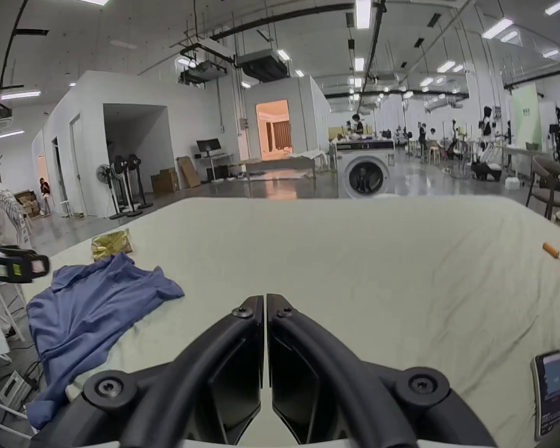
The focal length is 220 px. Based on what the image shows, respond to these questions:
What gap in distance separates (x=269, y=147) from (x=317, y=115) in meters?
2.027

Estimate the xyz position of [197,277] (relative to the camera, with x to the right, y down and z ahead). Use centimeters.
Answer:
(-20.8, 14.0, 52.4)

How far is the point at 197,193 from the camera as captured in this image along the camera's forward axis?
15.870 ft

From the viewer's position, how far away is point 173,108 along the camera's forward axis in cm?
497.1

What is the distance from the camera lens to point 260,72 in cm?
551.4

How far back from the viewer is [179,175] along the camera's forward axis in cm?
546.2

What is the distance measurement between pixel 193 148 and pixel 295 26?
5.766 m

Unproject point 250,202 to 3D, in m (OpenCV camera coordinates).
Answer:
(-0.161, -0.116, 1.191)

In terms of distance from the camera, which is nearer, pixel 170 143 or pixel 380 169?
pixel 380 169

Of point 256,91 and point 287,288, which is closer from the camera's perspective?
point 287,288

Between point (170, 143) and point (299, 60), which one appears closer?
point (170, 143)

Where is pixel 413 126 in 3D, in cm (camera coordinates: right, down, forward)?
(521.0, -358.3, 687.4)

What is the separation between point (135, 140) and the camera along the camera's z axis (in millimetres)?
5318

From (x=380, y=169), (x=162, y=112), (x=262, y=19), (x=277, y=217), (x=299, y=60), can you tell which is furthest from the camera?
(x=299, y=60)

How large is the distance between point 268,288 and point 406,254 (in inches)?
14.24

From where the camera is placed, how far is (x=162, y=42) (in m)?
5.225

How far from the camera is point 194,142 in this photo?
586.4 centimetres

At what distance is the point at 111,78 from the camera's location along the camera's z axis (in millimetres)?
3061

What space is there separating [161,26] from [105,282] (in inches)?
316.46

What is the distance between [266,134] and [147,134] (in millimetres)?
3994

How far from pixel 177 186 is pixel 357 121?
19.058 feet

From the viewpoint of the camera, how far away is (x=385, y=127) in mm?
7170

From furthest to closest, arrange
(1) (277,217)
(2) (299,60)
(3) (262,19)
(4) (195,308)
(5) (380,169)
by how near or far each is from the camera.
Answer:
(2) (299,60) → (3) (262,19) → (5) (380,169) → (1) (277,217) → (4) (195,308)
